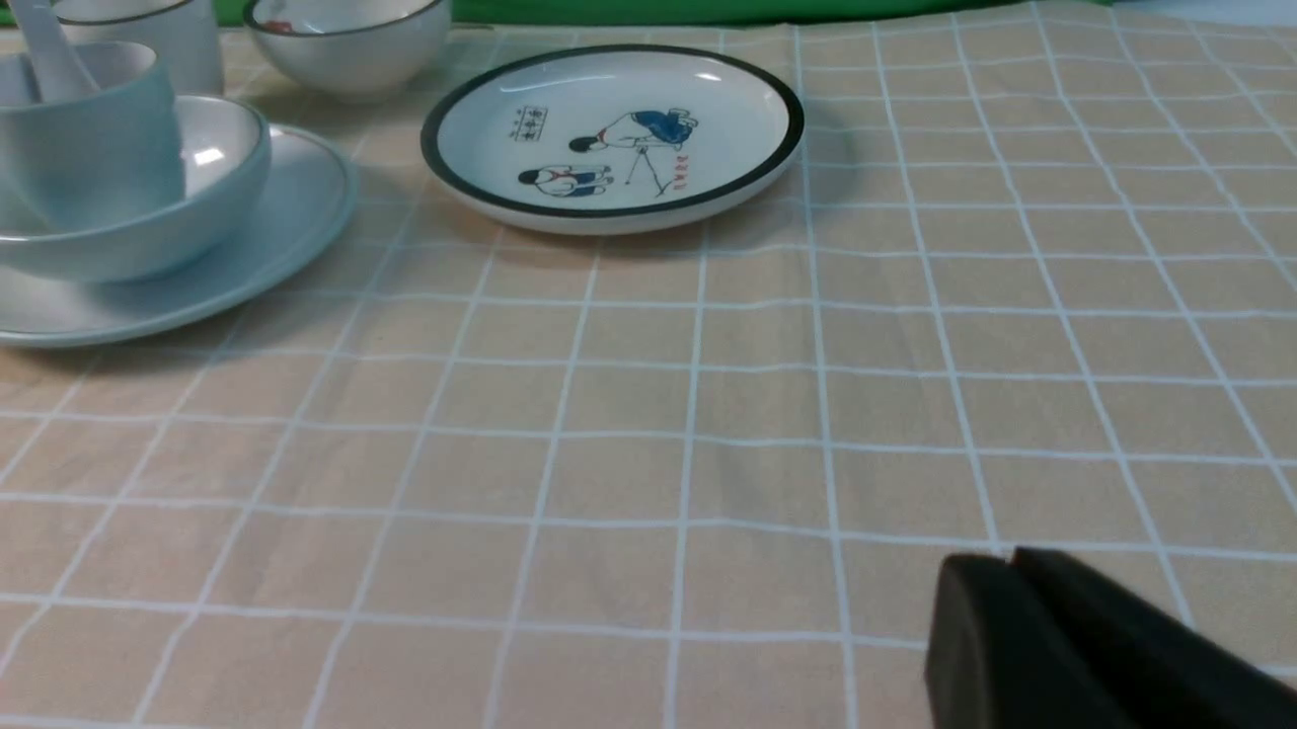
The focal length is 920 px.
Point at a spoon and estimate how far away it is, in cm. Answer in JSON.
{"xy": [56, 69], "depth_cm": 37.8}
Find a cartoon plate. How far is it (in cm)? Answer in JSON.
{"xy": [605, 140], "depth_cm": 48.5}
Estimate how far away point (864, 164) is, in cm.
46.8
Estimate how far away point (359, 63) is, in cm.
48.8
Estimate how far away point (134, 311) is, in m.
0.376
